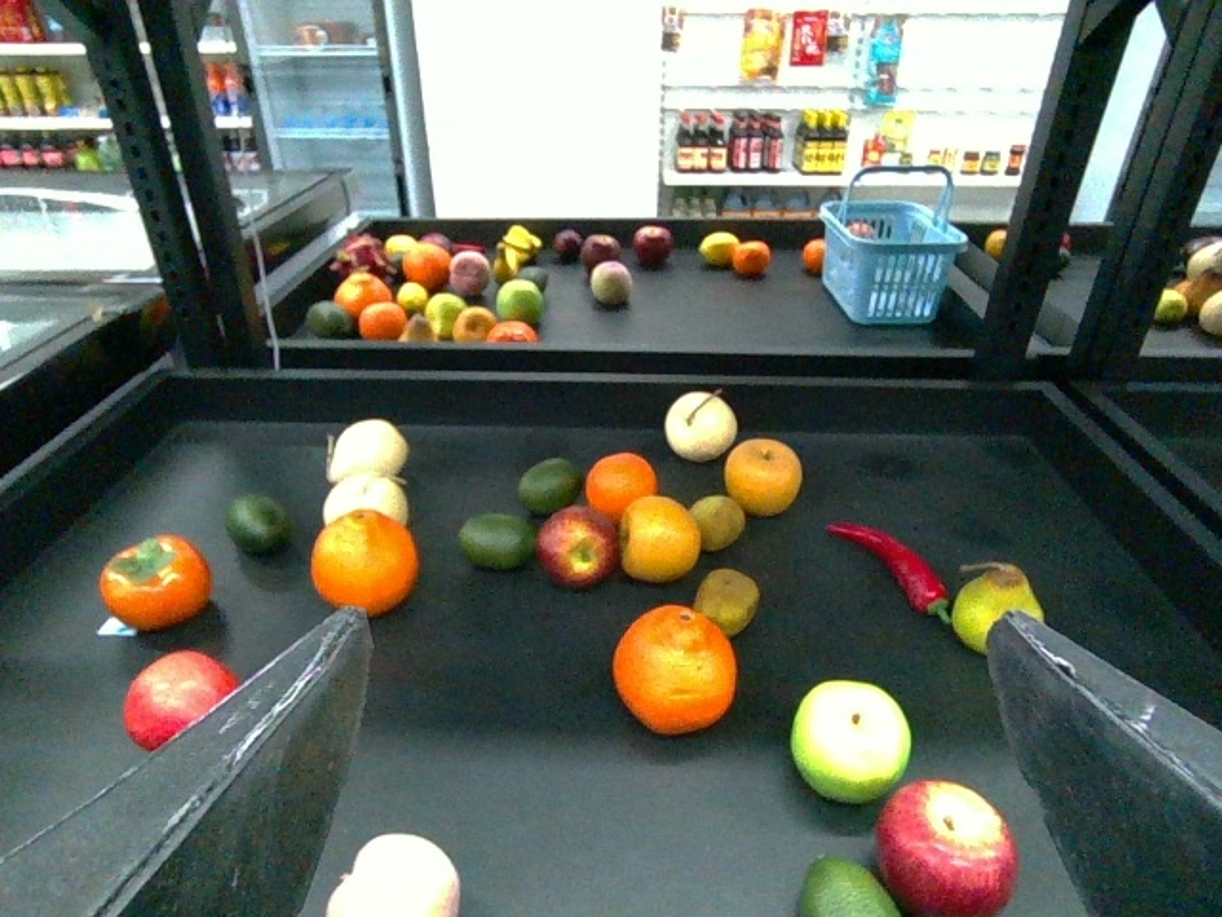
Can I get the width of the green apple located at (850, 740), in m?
0.084
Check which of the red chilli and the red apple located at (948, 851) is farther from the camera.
red chilli
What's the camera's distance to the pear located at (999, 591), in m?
0.670
